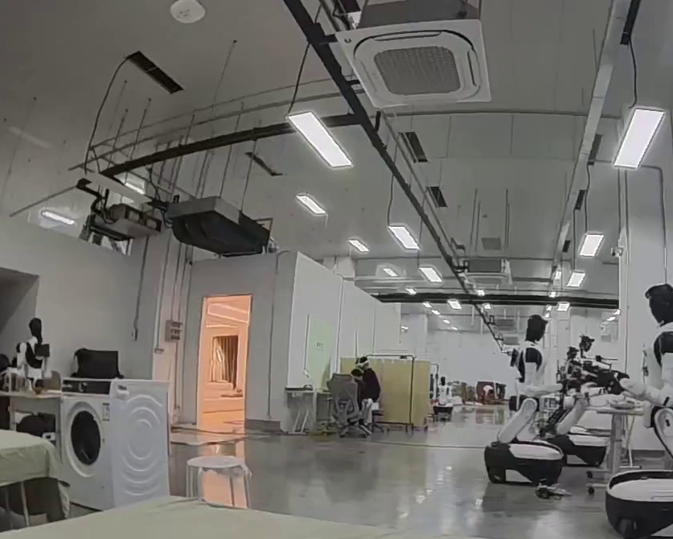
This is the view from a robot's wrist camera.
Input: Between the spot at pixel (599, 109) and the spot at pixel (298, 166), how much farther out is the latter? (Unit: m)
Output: It's 3.64 m farther away.
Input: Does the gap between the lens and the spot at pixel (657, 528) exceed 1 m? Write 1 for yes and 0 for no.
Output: 1
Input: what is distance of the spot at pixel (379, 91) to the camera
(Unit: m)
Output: About 3.82 m from the camera.
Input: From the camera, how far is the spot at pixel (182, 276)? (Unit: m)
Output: Around 8.48 m.
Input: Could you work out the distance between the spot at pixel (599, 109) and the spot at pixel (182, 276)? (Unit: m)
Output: I'd say 7.18 m.
